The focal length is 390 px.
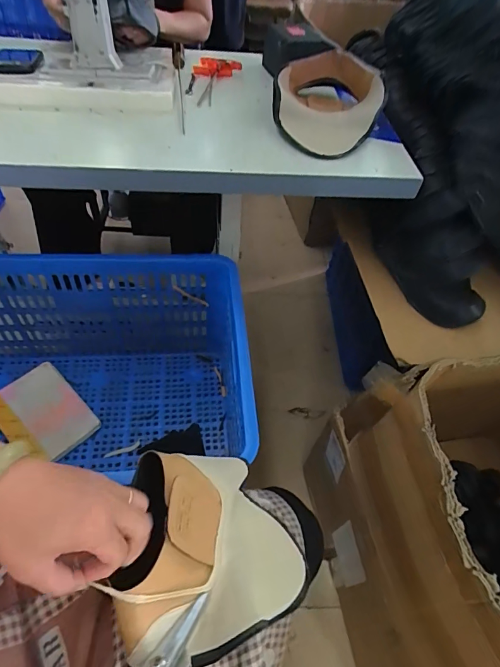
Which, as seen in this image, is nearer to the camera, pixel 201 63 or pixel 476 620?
pixel 476 620

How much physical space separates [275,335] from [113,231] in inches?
28.27

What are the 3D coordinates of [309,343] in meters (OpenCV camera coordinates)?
(0.202, 0.034, 1.347)

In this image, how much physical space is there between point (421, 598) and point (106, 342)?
756 mm

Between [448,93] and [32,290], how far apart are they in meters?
0.819

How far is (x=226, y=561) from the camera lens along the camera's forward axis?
38.1 centimetres

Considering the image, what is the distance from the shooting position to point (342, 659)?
853 millimetres

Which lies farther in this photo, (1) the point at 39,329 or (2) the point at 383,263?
(1) the point at 39,329

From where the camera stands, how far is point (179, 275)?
29.37 inches

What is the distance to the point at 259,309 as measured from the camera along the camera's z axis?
1.400m

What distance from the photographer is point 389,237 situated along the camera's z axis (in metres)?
0.703

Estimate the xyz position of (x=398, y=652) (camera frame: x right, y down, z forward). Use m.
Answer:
(0.230, 0.495, 0.611)

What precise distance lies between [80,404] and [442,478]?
68.6 cm

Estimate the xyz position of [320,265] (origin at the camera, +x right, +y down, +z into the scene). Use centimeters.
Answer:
(30.7, -29.6, 171.7)

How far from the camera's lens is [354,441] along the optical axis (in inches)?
28.95

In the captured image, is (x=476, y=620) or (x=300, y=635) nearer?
(x=476, y=620)

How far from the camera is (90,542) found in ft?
0.877

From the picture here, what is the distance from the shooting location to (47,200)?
1056 mm

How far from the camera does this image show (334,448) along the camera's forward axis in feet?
2.703

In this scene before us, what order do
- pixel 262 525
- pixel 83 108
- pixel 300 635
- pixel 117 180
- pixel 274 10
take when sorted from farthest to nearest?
pixel 274 10 > pixel 300 635 > pixel 83 108 > pixel 117 180 > pixel 262 525

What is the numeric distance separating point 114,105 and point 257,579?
751 mm

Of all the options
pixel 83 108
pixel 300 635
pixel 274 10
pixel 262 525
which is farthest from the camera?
pixel 274 10

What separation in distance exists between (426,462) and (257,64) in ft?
2.858
